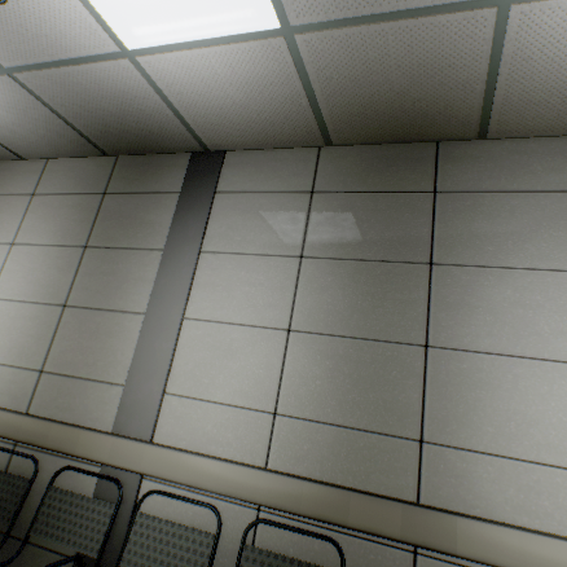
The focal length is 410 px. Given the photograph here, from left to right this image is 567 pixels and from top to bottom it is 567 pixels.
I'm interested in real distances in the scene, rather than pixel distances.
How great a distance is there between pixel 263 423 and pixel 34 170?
3240 mm

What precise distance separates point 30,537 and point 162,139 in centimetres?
279

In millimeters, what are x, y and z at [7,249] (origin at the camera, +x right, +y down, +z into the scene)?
(-2389, -315, 3667)

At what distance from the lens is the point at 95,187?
140 inches

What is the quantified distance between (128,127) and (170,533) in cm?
270

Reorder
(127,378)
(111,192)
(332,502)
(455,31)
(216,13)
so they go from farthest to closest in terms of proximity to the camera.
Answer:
(111,192) → (127,378) → (332,502) → (216,13) → (455,31)

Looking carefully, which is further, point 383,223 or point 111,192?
point 111,192

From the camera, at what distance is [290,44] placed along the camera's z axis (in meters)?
2.10

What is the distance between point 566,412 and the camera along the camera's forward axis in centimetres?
201

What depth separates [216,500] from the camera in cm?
244

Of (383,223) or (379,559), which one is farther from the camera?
(383,223)

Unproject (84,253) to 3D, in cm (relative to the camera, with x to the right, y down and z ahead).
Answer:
(-158, -26, 336)

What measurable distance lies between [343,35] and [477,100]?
86 centimetres

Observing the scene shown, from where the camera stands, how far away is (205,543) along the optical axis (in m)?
2.30

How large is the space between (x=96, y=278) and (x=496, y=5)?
120 inches

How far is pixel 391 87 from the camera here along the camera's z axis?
225 cm

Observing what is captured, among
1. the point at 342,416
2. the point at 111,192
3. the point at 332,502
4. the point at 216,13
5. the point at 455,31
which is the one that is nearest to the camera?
the point at 455,31

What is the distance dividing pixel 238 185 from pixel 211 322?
104 centimetres

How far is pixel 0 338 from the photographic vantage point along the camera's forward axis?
3.36 metres

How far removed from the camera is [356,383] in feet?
7.80

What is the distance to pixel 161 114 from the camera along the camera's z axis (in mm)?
2880

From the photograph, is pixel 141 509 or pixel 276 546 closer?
pixel 276 546

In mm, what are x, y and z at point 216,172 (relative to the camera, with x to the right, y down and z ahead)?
(-507, -861, 3142)
